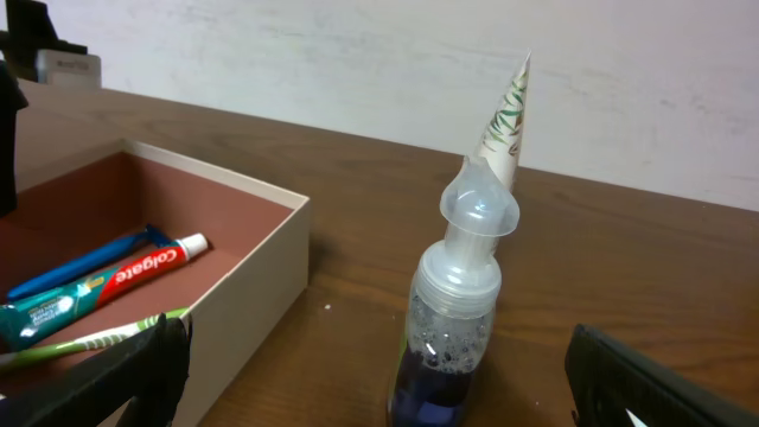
required lateral move for the toothpaste at [38, 314] = left
the bottle at [457, 278] distance along gripper axis (inches) = 2.8
TCP lateral offset to the bottle at [457, 278] (inches; count left as positive) = -1.4
forward gap from fingertips along the tool axis to the toothpaste at [38, 314] (inches) = 5.5
